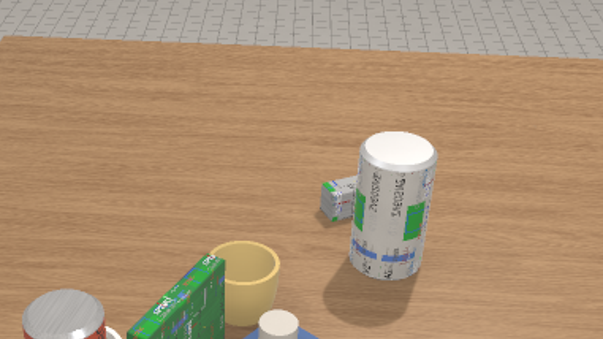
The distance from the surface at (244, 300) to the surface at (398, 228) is 15.1 centimetres.
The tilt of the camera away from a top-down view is 59 deg.
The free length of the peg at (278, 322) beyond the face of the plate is 2.5 centimetres.
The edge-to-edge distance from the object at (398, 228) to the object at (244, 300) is 8.6 centimetres.
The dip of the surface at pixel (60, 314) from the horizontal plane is 0 deg.
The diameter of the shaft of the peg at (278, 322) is 3.1 centimetres.
